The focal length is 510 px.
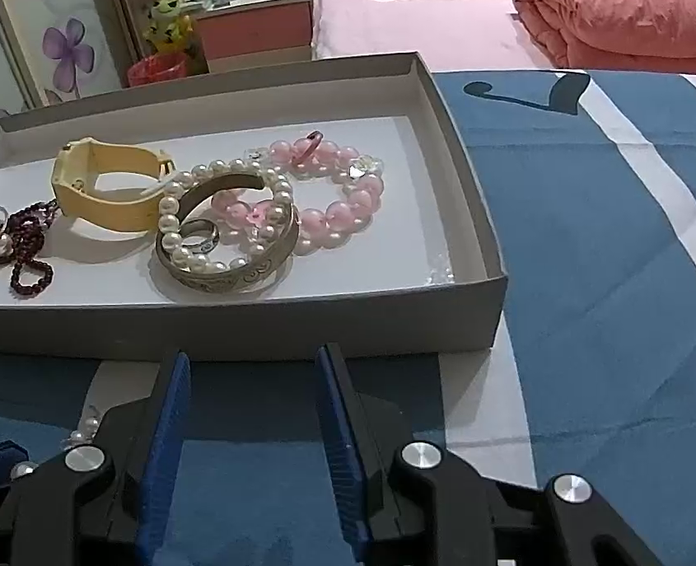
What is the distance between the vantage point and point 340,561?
132mm

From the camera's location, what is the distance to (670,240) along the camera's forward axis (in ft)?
0.692

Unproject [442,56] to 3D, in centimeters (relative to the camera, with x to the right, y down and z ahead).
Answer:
(24.8, -53.8, 113.9)

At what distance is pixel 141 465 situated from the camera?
77 millimetres

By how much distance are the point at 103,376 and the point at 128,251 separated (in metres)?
0.076

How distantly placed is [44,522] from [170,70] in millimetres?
1961

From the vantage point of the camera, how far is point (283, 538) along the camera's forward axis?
138 millimetres

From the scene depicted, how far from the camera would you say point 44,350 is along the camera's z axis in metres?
0.184

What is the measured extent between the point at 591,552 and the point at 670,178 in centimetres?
25.3

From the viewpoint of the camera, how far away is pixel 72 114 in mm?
318

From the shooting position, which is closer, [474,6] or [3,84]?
[3,84]

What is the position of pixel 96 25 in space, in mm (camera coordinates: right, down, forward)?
(-997, -1049, 1696)

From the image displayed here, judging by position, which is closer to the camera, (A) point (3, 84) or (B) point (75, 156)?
(B) point (75, 156)

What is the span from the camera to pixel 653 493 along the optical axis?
13.3cm

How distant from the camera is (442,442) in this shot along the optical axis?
157 mm

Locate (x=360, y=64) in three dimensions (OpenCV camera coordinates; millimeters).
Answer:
(12, -139, 307)

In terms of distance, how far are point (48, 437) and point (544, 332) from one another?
19.1 cm

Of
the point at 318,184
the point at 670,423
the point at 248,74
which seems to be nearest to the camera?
the point at 670,423

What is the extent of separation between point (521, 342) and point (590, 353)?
0.028 metres

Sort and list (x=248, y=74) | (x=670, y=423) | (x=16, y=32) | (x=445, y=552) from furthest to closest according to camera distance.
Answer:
(x=16, y=32)
(x=248, y=74)
(x=670, y=423)
(x=445, y=552)

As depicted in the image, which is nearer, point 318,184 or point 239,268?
point 239,268

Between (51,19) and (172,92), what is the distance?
5.239ft

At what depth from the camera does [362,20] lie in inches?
54.04
